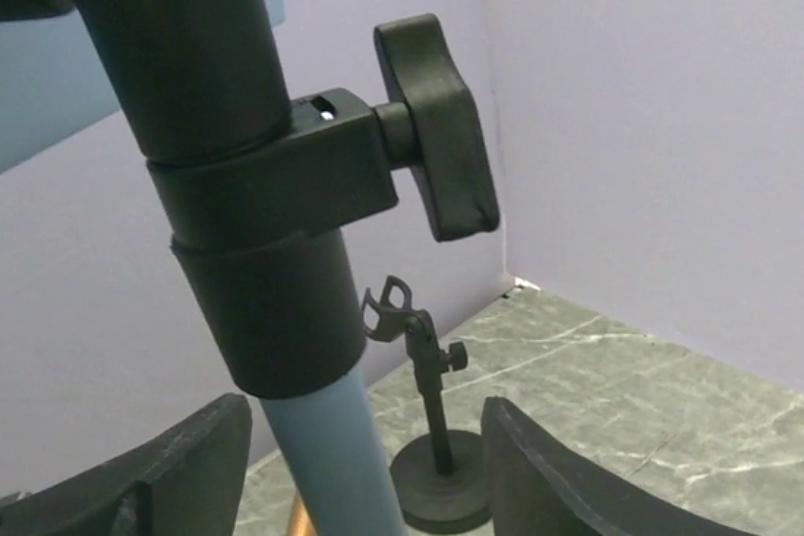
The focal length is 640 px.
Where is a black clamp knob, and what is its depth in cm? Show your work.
Location: (435, 129)
Endpoints: (402, 21), (461, 237)
Apparent span = sqrt((461 - 402)^2 + (237 - 21)^2) = 224 px
Physical span ≈ 3.6 cm
Distance = focal length * physical span / apparent span = 640 * 3.6 / 224 = 10.3 cm
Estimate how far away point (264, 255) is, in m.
0.095
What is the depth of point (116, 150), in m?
0.505
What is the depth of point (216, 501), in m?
0.120
